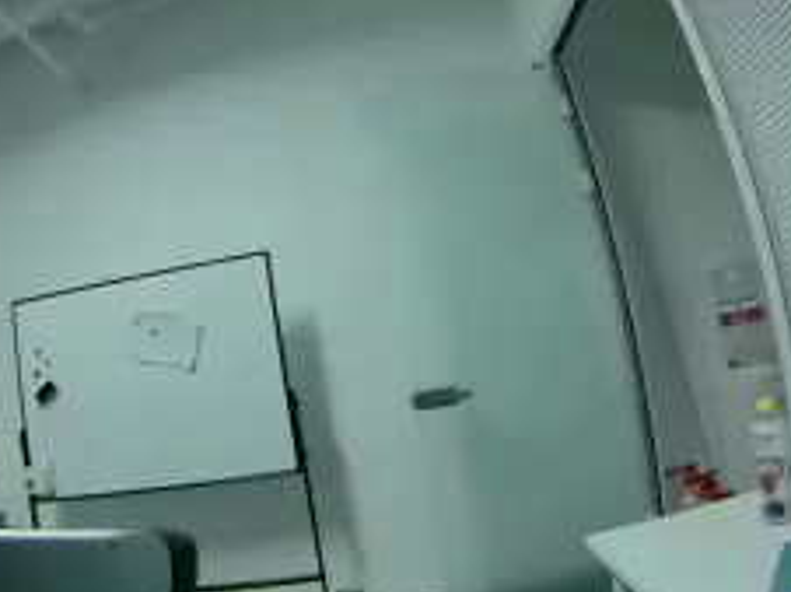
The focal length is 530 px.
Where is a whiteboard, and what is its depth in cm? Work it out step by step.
Pixel: (145, 380)
Opposite edges: (137, 280), (165, 484)
Size in the image = √((165 - 137)² + (484 - 280)²) = 206 px
Real size ≈ 84.4 cm
Distance from the camera = focal length · real size / size in the image = 530 · 84.4 / 206 = 217.1 cm
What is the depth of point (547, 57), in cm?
208.8
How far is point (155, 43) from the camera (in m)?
2.557
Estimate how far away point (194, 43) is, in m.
2.534
